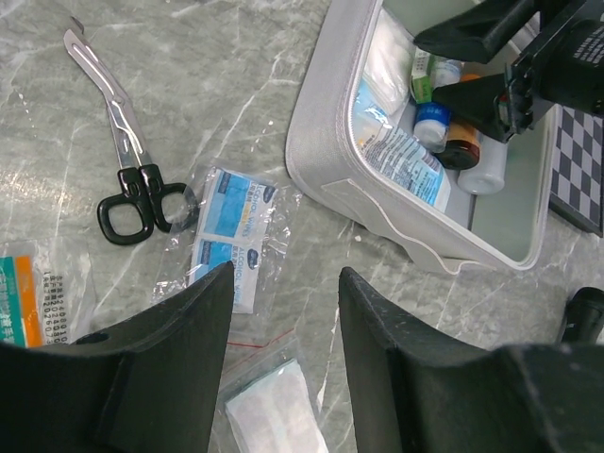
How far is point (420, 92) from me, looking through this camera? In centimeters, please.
In this image, the depth of point (420, 92) is roughly 35.4cm.
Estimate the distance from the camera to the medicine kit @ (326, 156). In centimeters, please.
Along the camera's viewing axis, the medicine kit @ (326, 156) is 25.5cm out.
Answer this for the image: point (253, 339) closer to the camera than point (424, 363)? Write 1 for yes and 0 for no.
0
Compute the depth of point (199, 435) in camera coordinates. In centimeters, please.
The picture puts point (199, 435) at a depth of 10.1cm.
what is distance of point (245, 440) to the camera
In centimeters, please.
The distance between the camera and point (245, 440) comes out to 25.8cm.
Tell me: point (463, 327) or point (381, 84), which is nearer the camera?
Of point (463, 327) and point (381, 84), the camera is closer to point (381, 84).
